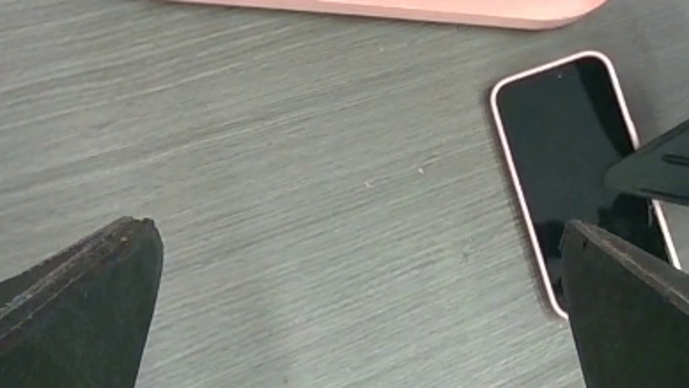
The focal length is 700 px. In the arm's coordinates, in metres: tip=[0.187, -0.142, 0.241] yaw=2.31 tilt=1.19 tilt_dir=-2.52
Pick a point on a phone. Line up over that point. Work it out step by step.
Phone: at (560, 114)
Spot straight below the gripper: (236, 310)
Gap right in the image ~ 0.190 m
Gap up in the image ~ 0.123 m
Image right, in the arm's axes = (cos(yaw), sin(yaw)) = (cos(2.31), sin(2.31)) = (-0.674, 0.739)
Image up, in the arm's axes = (-sin(yaw), cos(yaw)) = (-0.739, -0.674)
Move = gap right * image right + gap up * image up = 0.190 * (-0.674, 0.739) + 0.123 * (-0.739, -0.674) = (-0.219, 0.058) m
Target = tip + move = (0.187, -0.142) + (-0.219, 0.058) = (-0.032, -0.084) m
Distance to move = sqrt((-0.219)**2 + 0.058**2) = 0.227 m
Lined up before moving (within 0.02 m)? 0.227 >= 0.02, so no
